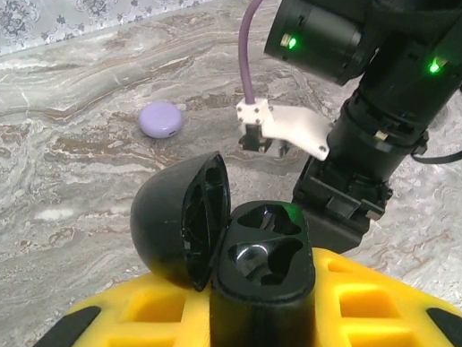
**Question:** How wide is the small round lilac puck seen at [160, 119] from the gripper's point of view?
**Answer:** 4.9 centimetres

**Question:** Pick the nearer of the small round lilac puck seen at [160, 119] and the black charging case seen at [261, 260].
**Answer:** the black charging case

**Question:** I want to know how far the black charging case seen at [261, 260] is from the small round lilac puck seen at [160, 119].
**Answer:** 34.9 centimetres

